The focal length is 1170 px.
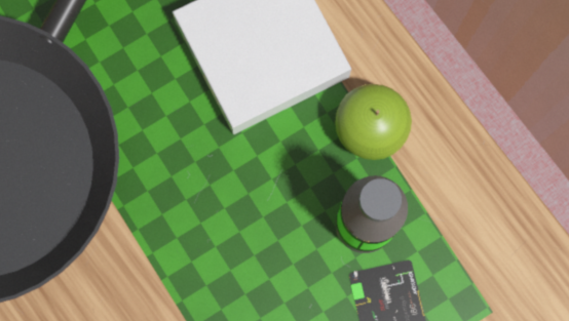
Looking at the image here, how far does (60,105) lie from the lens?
0.993 meters

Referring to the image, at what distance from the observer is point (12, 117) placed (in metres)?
0.991

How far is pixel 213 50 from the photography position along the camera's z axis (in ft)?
3.206

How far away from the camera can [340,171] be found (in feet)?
3.250

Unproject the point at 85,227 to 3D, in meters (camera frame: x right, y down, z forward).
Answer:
(-0.161, 0.054, 0.952)

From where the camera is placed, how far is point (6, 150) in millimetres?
985

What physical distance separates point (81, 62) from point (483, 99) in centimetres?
109.8

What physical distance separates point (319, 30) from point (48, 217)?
275mm

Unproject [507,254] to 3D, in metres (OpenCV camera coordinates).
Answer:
(0.188, 0.079, 0.981)

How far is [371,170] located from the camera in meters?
0.991

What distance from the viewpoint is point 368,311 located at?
0.969 meters

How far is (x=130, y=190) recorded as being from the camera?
0.985 m

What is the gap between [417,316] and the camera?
0.969m

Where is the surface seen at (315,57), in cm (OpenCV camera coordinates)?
(2.6, -8.6, 97.8)
